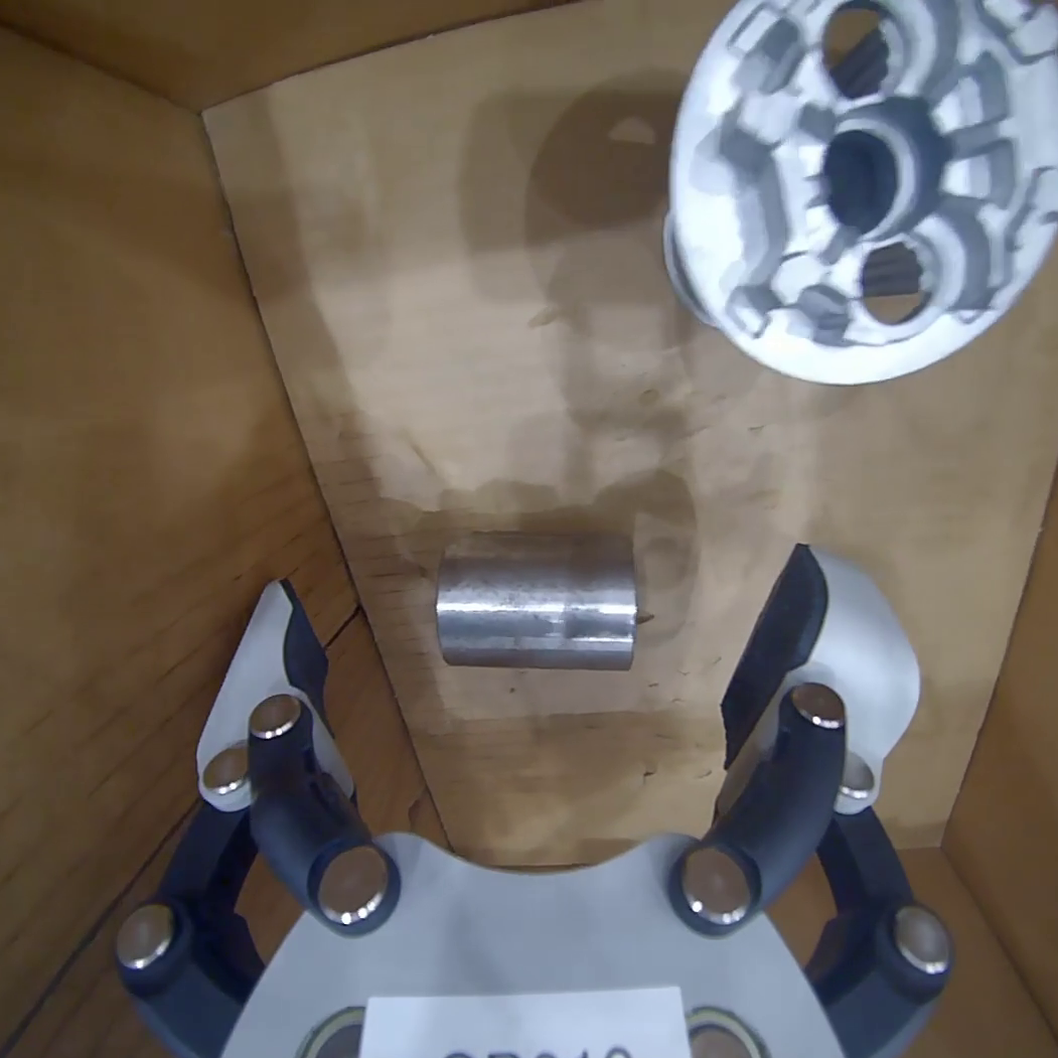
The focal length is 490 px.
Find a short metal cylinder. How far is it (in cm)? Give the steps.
Pixel: (534, 615)
Edges: (436, 601), (638, 601)
Size in pixels = 638 - 436 = 202 px
Actual size ~ 5.2 cm
Distance = focal length * actual size / size in pixels = 490 * 5.2 / 202 = 12.6 cm
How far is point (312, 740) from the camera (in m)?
0.08
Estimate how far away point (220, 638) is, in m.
0.11
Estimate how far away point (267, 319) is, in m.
0.13
